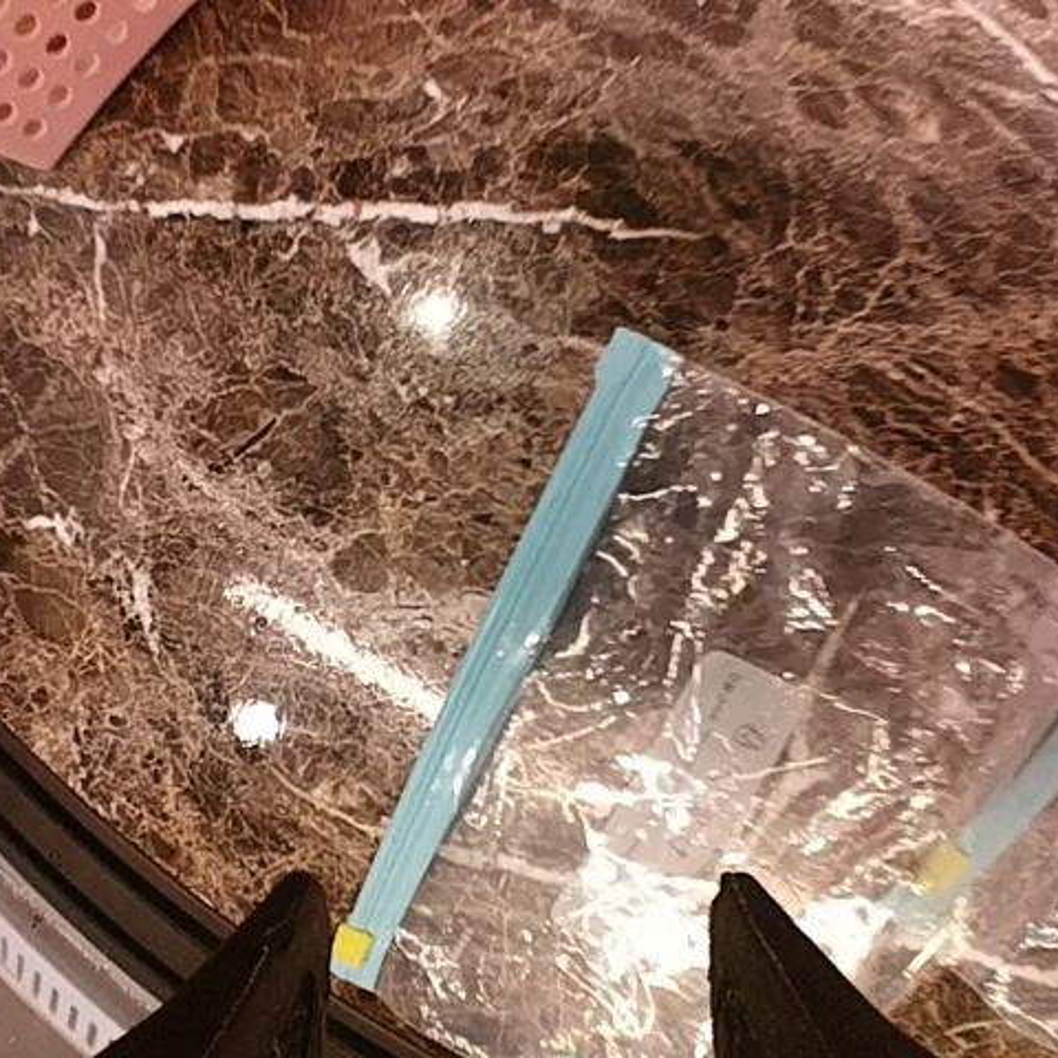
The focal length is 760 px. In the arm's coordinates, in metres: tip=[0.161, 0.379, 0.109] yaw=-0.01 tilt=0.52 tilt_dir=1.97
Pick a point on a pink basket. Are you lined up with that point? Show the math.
Pink basket: pixel (12, 78)
Where the gripper would land: (604, 749)
Error right in the picture ~ -0.178 m
Error up in the picture ~ 0.203 m
Picture right, in the arm's axes = (cos(yaw), sin(yaw)) = (cos(-0.01), sin(-0.01)) = (1.000, -0.010)
Picture up, in the arm's axes = (-sin(yaw), cos(yaw)) = (0.010, 1.000)
Move = error right * picture right + error up * picture up = -0.178 * (1.000, -0.010) + 0.203 * (0.010, 1.000) = (-0.176, 0.205) m
New position = tip + move = (0.161, 0.379) + (-0.176, 0.205) = (-0.015, 0.584) m
Distance to move = sqrt((-0.176)**2 + 0.205**2) = 0.270 m
Lined up (within 0.02 m)? 0.270 >= 0.02, so no
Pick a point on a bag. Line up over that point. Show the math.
Bag: pixel (765, 660)
Where the gripper would land: (604, 749)
Error right in the picture ~ 0.039 m
Error up in the picture ~ 0.023 m
Picture right, in the arm's axes = (cos(yaw), sin(yaw)) = (cos(-0.01), sin(-0.01)) = (1.000, -0.010)
Picture up, in the arm's axes = (-sin(yaw), cos(yaw)) = (0.010, 1.000)
Move = error right * picture right + error up * picture up = 0.039 * (1.000, -0.010) + 0.023 * (0.010, 1.000) = (0.039, 0.023) m
New position = tip + move = (0.161, 0.379) + (0.039, 0.023) = (0.200, 0.402) m
Distance to move = sqrt(0.039**2 + 0.023**2) = 0.045 m
Lined up already (within 0.02 m)? 0.045 >= 0.02, so no
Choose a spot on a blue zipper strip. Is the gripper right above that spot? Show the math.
Blue zipper strip: pixel (638, 369)
Where the gripper would land: (604, 749)
Error right in the picture ~ 0.009 m
Error up in the picture ~ 0.094 m
Picture right, in the arm's axes = (cos(yaw), sin(yaw)) = (cos(-0.01), sin(-0.01)) = (1.000, -0.010)
Picture up, in the arm's axes = (-sin(yaw), cos(yaw)) = (0.010, 1.000)
Move = error right * picture right + error up * picture up = 0.009 * (1.000, -0.010) + 0.094 * (0.010, 1.000) = (0.010, 0.094) m
New position = tip + move = (0.161, 0.379) + (0.010, 0.094) = (0.171, 0.473) m
Distance to move = sqrt(0.010**2 + 0.094**2) = 0.095 m
Lined up (within 0.02 m)? 0.095 >= 0.02, so no
